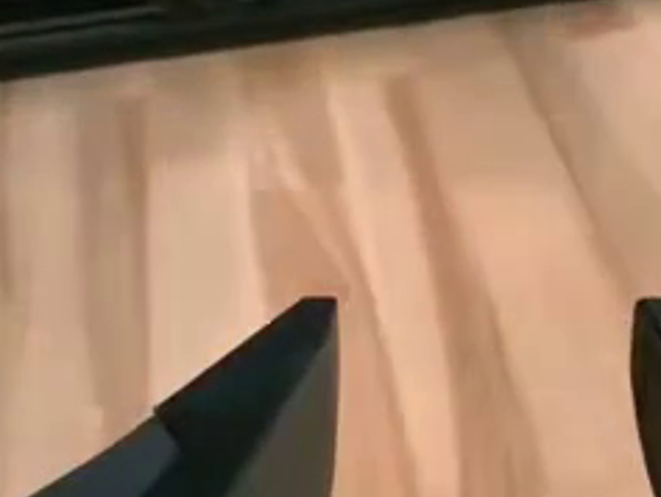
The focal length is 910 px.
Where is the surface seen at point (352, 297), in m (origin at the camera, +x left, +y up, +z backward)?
(-0.010, -0.019, -0.359)

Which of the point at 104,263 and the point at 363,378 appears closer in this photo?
the point at 363,378

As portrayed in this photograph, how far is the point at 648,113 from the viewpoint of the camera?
41.9 cm

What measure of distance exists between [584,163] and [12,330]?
0.814ft

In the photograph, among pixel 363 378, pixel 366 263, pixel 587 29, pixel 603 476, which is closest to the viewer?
pixel 603 476

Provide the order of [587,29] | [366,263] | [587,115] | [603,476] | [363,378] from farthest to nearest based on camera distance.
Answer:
[587,29]
[587,115]
[366,263]
[363,378]
[603,476]

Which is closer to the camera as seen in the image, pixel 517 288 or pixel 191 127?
pixel 517 288

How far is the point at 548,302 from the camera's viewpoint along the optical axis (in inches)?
13.67

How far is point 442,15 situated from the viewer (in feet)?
1.592

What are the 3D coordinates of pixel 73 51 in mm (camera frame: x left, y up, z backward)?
(131, 102, -478)

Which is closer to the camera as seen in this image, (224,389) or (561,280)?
(224,389)

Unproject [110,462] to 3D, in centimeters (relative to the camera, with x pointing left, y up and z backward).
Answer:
(1.6, -1.6, -7.0)

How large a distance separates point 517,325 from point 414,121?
0.426 ft

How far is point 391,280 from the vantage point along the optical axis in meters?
0.363

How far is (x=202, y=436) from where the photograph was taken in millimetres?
73

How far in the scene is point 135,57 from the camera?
0.482 meters

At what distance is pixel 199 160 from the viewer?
1.392 feet

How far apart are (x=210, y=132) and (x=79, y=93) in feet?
0.261

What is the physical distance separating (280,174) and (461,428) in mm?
154

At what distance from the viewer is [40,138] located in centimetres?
44.6

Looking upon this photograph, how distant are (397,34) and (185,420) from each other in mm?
429

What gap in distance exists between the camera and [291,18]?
479 mm

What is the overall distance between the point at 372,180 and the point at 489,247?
65 mm
